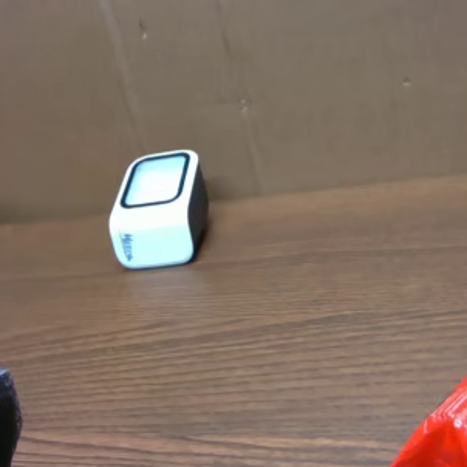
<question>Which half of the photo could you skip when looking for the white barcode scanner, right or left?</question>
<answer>Right.</answer>
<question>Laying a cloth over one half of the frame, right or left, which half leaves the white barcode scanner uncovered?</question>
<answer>Right.</answer>
